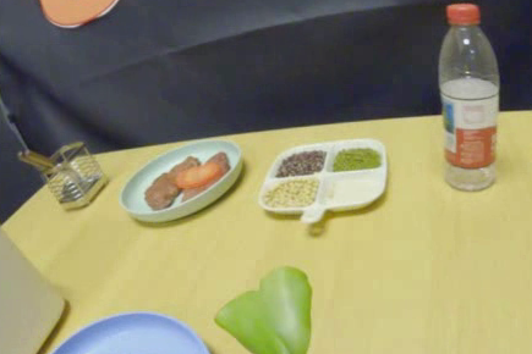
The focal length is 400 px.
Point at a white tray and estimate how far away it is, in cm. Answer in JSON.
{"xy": [346, 187], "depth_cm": 47.4}
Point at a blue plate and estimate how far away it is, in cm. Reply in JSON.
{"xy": [129, 336], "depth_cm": 33.3}
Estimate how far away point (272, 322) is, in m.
0.15
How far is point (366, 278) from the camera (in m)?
0.36
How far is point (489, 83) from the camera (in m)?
0.35
